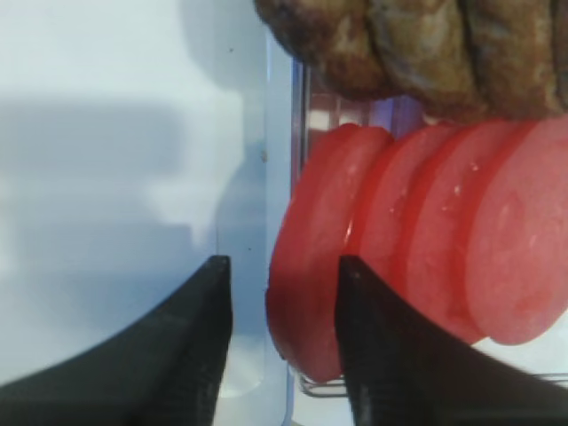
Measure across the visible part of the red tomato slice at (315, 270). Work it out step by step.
Physical span ≈ 6.8 cm
Edge pixels: (295, 366), (347, 127)
Apparent span = √((347 − 295)² + (366 − 127)²) = 245 px
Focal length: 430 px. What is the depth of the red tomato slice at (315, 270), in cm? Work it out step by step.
Depth = focal length × physical span ÷ apparent span = 430 × 6.8 ÷ 245 = 11.9 cm
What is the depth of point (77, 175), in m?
0.16
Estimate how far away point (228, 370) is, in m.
0.20
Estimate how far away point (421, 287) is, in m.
0.14
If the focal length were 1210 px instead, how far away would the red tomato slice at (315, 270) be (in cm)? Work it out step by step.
Depth = focal length × physical span ÷ apparent span = 1210 × 6.8 ÷ 245 = 33.6 cm
